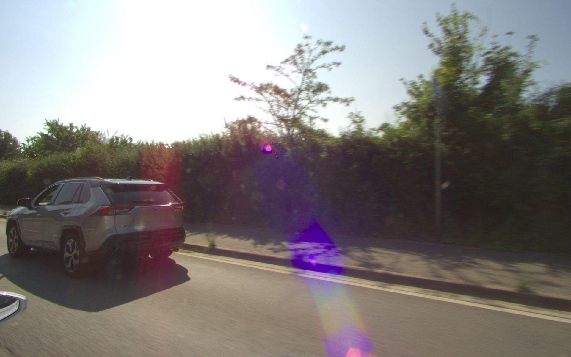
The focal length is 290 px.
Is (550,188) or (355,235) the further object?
(355,235)

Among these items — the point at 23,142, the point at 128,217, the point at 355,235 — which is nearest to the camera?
the point at 128,217

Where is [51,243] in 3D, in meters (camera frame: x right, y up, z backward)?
(-4.22, -1.03, -5.27)

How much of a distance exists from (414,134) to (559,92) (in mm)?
2960

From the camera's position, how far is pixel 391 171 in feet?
25.0

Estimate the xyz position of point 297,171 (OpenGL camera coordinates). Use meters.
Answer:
(0.35, 0.37, -9.12)

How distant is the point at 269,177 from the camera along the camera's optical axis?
9451 millimetres

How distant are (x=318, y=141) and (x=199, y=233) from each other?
5147 millimetres

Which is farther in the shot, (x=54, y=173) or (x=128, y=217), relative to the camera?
(x=54, y=173)

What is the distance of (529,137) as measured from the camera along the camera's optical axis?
240 inches

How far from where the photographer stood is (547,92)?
5.97m

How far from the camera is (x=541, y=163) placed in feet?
19.3

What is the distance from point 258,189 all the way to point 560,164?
7.48 metres

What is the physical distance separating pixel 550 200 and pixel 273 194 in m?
6.77

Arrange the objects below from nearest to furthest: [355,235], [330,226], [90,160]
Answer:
1. [355,235]
2. [330,226]
3. [90,160]

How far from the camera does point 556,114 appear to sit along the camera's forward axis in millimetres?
6117

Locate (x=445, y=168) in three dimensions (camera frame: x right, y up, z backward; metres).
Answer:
(3.88, 0.35, -7.08)

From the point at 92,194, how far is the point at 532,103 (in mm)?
9002

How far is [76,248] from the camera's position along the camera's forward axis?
483 centimetres

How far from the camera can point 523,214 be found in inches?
244

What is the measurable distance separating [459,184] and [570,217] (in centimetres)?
198

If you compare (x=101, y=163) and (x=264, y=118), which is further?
(x=101, y=163)

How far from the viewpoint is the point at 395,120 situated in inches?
322
